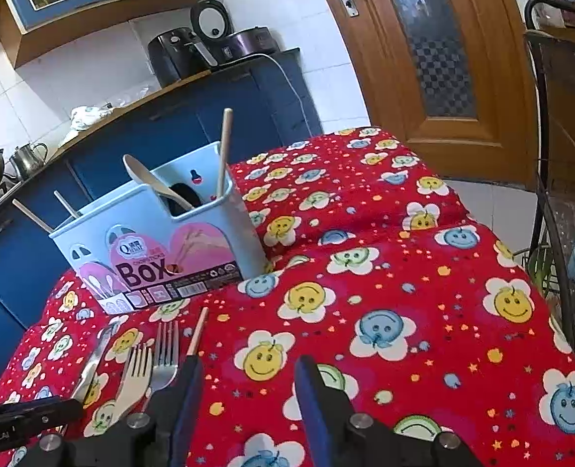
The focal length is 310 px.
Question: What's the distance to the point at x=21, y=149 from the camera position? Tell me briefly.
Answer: Close to 79.5 cm.

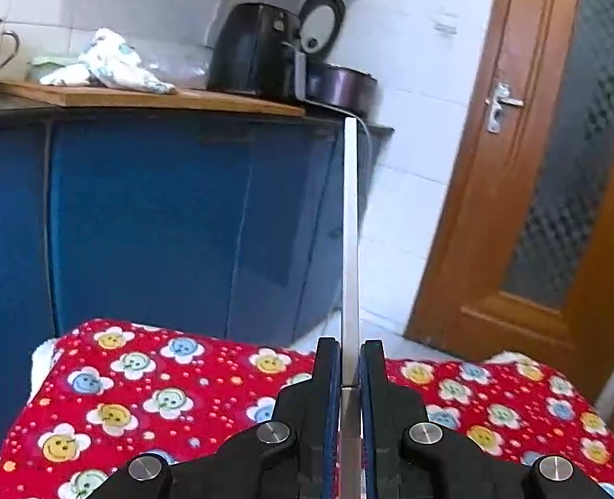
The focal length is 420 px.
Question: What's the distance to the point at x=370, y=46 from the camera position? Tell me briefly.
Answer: Close to 145.1 cm.

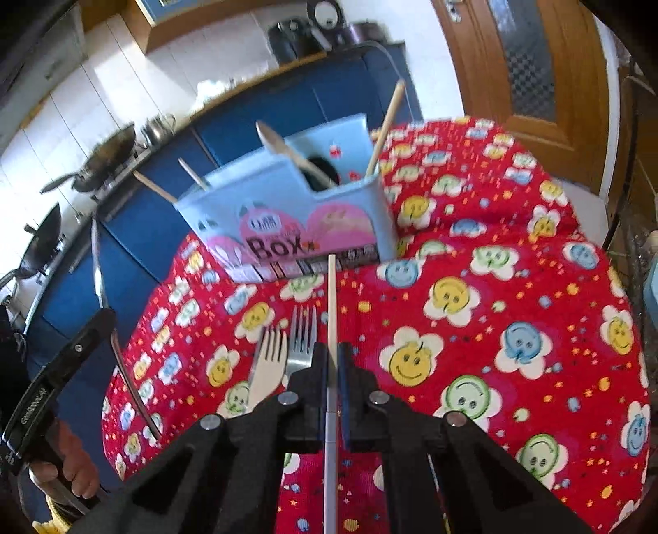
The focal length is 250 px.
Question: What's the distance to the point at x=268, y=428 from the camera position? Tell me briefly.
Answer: Close to 6.3 cm.

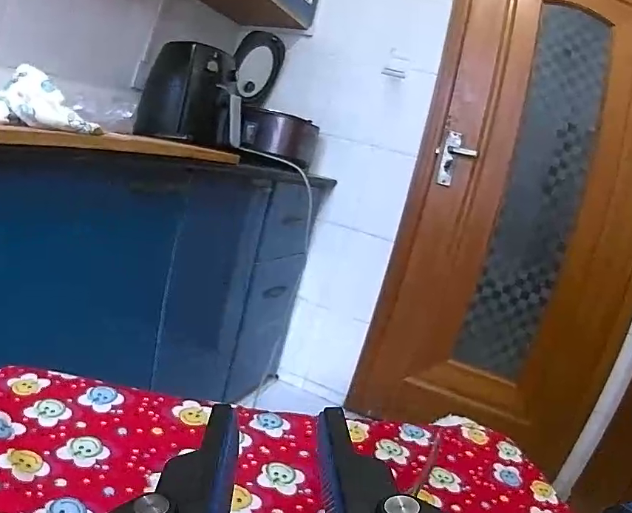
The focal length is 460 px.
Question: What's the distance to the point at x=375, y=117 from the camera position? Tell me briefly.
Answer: Close to 151.2 cm.

